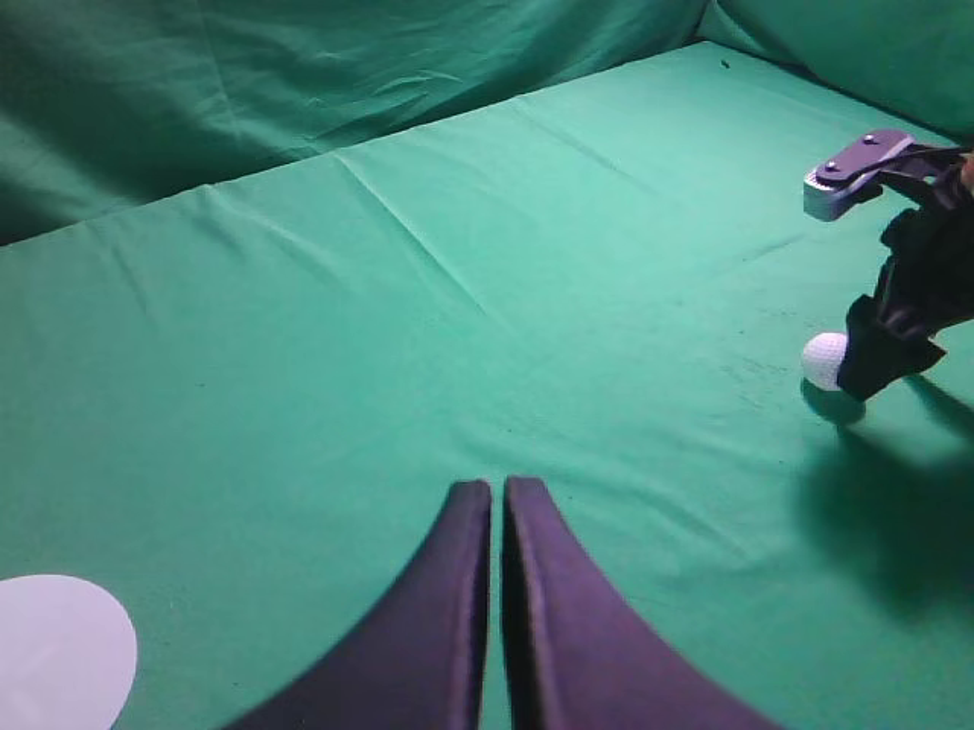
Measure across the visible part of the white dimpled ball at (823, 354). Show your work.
Actual size ~ 3.9 cm
Edge pixels: (818, 387), (827, 333)
Size in the image = sqrt((827 - 818)**2 + (387 - 333)**2) = 55 px
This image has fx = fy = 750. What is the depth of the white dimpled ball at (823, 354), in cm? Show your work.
Depth = focal length * actual size / size in the image = 750 * 3.9 / 55 = 53.2 cm
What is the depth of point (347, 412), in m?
0.509
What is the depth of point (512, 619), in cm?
10.0
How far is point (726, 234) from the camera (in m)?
0.661
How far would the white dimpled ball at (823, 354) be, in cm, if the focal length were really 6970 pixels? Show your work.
Depth = focal length * actual size / size in the image = 6970 * 3.9 / 55 = 494.2 cm
